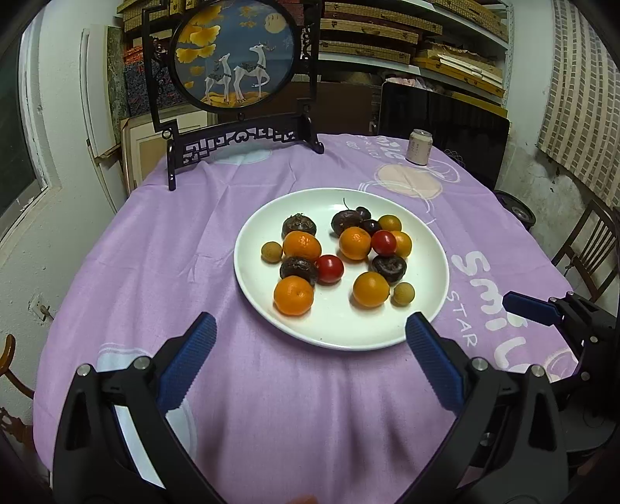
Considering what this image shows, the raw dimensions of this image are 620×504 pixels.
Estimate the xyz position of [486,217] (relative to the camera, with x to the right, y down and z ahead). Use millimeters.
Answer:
(365, -59, 393)

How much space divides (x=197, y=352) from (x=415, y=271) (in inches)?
10.49

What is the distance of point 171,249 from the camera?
0.301 m

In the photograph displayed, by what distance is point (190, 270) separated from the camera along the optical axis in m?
0.274

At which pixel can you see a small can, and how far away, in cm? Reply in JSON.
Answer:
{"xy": [419, 146], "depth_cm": 53.8}

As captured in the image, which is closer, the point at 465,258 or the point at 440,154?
the point at 465,258

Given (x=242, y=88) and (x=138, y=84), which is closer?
(x=242, y=88)

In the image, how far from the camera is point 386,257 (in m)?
0.267

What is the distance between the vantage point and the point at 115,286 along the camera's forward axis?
24.0 centimetres

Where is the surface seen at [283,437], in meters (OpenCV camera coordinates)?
(-0.021, 0.155, 0.147)

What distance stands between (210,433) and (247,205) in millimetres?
334

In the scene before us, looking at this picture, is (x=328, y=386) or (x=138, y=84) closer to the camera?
(x=328, y=386)

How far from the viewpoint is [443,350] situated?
76mm

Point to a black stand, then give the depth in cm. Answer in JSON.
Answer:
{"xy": [236, 78], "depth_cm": 41.3}

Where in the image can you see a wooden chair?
(589, 240)

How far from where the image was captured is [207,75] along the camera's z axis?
37.3 centimetres

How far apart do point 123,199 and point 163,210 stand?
1.252 metres

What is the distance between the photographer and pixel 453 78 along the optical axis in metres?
0.965

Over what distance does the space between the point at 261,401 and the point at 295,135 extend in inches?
24.12

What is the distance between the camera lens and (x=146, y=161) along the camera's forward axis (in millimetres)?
1080

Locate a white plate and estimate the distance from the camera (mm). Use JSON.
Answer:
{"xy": [341, 330], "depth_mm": 222}
